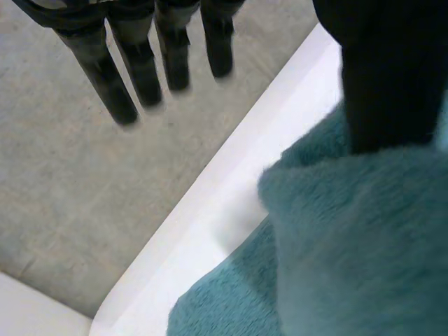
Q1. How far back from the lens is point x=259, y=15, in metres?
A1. 0.531 metres

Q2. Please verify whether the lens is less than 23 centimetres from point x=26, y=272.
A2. No

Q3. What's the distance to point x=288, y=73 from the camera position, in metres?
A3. 0.490 metres

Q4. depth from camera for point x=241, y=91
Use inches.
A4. 21.0 inches

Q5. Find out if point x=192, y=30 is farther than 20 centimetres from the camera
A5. Yes

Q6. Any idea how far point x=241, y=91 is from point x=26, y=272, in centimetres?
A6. 49.2 centimetres

